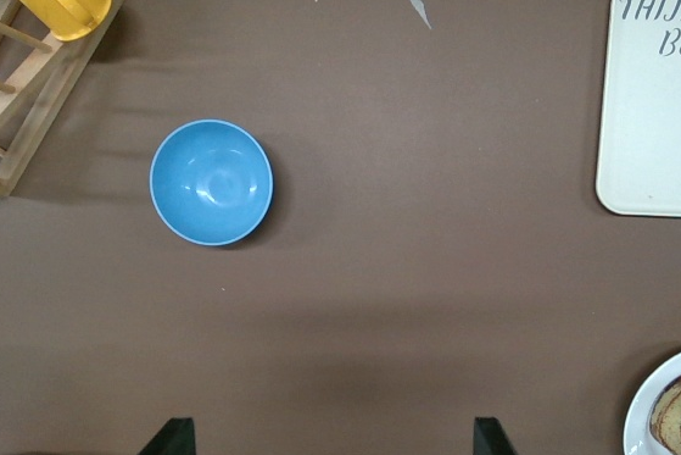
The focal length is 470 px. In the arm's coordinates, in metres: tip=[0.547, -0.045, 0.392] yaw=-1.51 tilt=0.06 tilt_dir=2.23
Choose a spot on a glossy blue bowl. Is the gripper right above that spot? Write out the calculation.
Glossy blue bowl: at (211, 173)
Going straight down, the gripper lands at: (374, 261)
Error right in the image ≈ -0.188 m
Error up in the image ≈ 0.105 m
Image right, in the arm's axes = (cos(yaw), sin(yaw)) = (cos(-1.51), sin(-1.51)) = (0.061, -0.998)
Image up, in the arm's axes = (-sin(yaw), cos(yaw)) = (0.998, 0.061)
Move = error right × image right + error up × image up = -0.188 × (0.061, -0.998) + 0.105 × (0.998, 0.061) = (0.093, 0.194) m
New position = tip + move = (0.547, -0.045) + (0.093, 0.194) = (0.640, 0.149) m
Length of the move = √(0.093² + 0.194²) = 0.215 m
Lined up (within 0.02 m)? 0.215 ≥ 0.02, so no
